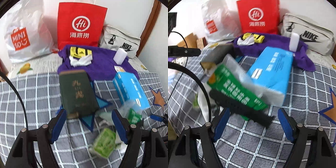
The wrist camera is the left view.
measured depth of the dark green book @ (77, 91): 183 millimeters.
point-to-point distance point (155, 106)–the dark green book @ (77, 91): 370 millimeters.
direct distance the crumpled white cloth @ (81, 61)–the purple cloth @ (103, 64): 113 millimeters.
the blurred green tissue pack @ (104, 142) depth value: 145 millimeters.
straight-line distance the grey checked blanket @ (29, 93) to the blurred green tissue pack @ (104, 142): 261 millimeters.
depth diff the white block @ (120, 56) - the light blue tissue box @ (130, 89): 137 millimeters.
